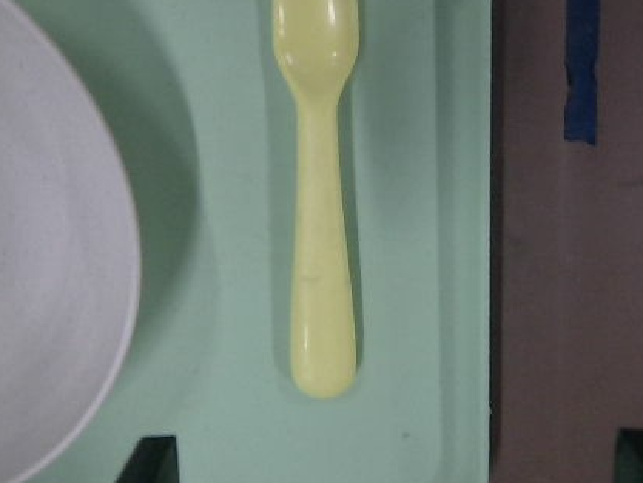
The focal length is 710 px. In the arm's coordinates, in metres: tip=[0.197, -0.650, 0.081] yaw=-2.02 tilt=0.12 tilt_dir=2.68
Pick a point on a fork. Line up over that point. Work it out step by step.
Fork: pixel (316, 25)
Where the gripper would land: (376, 314)
Gap right in the image ≈ -0.017 m
Gap up in the image ≈ 0.095 m
Image right, in the arm's axes = (cos(yaw), sin(yaw)) = (cos(-2.02), sin(-2.02)) = (-0.434, -0.901)
Image up, in the arm's axes = (-sin(yaw), cos(yaw)) = (0.901, -0.434)
Move = gap right · image right + gap up · image up = -0.017 · (-0.434, -0.901) + 0.095 · (0.901, -0.434) = (0.093, -0.026) m
Target = tip + move = (0.197, -0.650) + (0.093, -0.026) = (0.290, -0.676) m
Length of the move = √(0.093² + (-0.026)²) = 0.097 m
Already lined up (within 0.02 m)? 0.097 ≥ 0.02, so no
